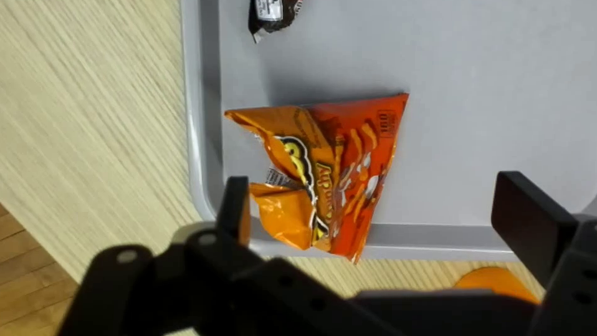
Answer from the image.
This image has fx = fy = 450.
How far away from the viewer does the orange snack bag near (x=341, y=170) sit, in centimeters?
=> about 24.9 centimeters
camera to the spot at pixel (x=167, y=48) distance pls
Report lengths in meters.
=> about 0.279 meters
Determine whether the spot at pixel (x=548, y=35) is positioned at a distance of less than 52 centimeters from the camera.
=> yes
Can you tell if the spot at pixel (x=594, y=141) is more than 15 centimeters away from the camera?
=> yes
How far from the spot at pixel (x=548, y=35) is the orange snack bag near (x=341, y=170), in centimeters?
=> about 15.8 centimeters
